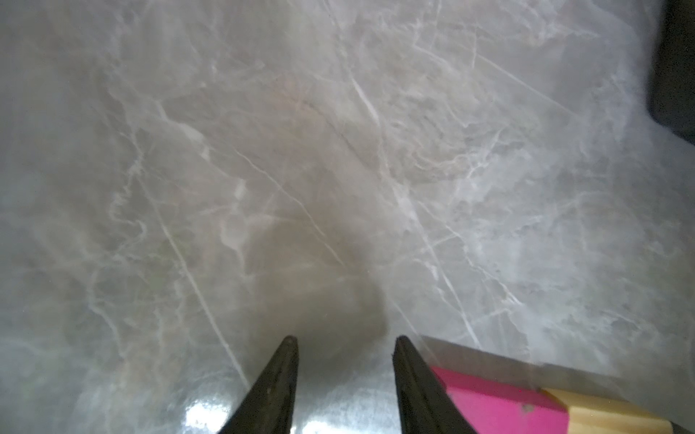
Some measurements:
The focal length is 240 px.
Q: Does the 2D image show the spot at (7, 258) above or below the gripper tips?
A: above
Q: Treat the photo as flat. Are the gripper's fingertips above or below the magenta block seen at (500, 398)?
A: above
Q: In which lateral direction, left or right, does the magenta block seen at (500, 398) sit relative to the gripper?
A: right
